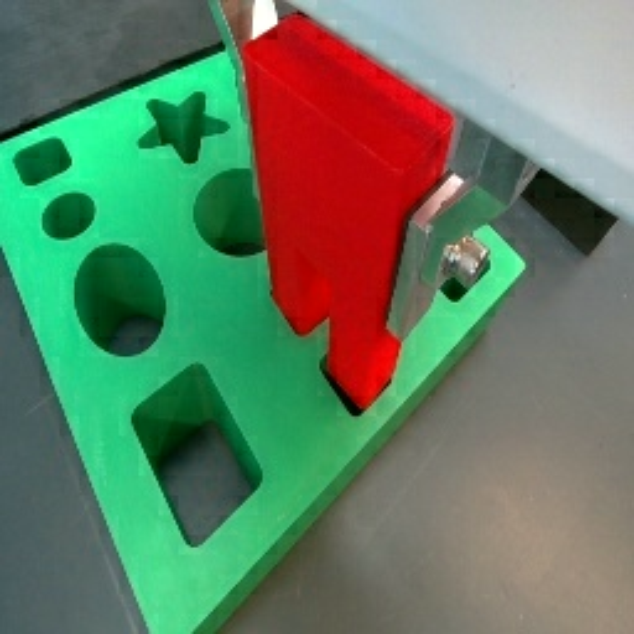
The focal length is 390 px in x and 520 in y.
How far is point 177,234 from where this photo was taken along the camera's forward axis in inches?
8.19

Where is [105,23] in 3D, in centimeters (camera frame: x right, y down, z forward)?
(-17.0, -18.5, 31.9)

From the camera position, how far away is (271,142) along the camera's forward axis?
0.130 meters

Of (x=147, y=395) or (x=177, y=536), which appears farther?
(x=147, y=395)

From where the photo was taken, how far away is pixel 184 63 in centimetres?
35.6

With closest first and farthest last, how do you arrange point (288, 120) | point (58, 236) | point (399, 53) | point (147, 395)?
point (399, 53) → point (288, 120) → point (147, 395) → point (58, 236)

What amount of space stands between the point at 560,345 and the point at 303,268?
0.203 meters

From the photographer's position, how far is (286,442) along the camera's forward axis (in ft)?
0.542

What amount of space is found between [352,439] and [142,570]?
8.9 centimetres

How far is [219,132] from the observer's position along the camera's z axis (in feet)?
0.839

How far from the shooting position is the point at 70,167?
0.728ft

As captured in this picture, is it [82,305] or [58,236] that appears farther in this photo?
[58,236]

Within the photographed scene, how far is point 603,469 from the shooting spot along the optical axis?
0.228 m

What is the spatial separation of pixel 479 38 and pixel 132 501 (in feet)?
0.513

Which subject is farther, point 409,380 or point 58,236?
point 58,236

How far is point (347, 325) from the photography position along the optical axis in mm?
152

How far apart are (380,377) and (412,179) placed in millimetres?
83

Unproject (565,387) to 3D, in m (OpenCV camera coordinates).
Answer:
(0.166, 0.033, 0.249)

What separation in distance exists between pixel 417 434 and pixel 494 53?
18.6cm

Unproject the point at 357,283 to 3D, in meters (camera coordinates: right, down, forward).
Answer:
(0.017, -0.009, 0.134)

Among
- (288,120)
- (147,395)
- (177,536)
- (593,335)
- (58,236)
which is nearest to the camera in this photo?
(288,120)

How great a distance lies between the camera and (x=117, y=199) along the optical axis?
8.46 inches

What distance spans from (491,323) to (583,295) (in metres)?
0.082
